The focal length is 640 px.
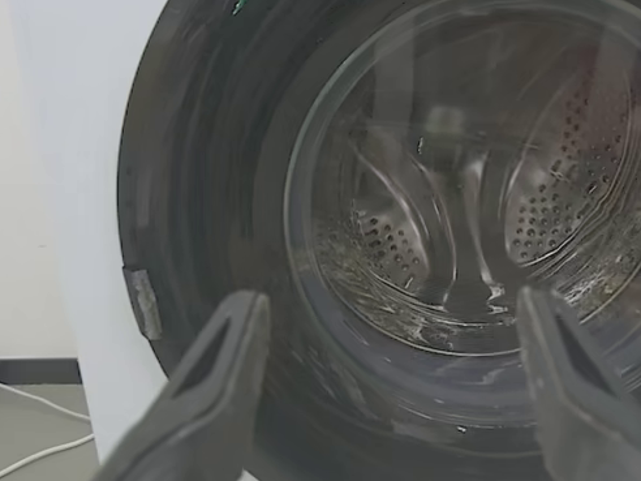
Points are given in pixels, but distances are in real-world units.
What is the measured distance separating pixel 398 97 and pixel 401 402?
223 millimetres

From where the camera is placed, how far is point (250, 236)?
0.423 meters

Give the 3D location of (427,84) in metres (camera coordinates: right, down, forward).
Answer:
(0.070, -0.102, 0.417)

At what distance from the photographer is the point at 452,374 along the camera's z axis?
0.498 meters

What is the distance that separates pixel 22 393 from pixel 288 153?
0.959 metres

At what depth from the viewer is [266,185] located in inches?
16.37

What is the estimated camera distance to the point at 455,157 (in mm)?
447

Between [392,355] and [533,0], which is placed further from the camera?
[392,355]

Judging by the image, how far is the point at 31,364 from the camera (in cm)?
119.5

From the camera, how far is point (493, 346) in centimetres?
50.1

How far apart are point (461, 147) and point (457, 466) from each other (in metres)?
0.231

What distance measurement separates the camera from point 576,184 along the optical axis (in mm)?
449

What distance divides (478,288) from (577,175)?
4.47 inches

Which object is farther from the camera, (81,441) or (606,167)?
(81,441)

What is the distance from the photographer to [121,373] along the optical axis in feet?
1.551

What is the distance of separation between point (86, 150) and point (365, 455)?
0.904ft

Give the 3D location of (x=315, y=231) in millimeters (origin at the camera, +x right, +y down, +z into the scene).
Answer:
(-3, -6, 450)

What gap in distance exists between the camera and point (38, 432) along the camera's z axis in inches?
42.12

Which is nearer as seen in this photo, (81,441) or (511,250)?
(511,250)

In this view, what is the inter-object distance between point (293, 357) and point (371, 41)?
21.4cm

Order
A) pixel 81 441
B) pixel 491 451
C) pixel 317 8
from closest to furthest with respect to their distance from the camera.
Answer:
pixel 317 8 → pixel 491 451 → pixel 81 441

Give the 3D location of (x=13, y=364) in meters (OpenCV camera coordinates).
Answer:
(-0.538, 0.221, 1.198)

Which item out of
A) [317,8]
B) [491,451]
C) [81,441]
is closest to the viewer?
[317,8]
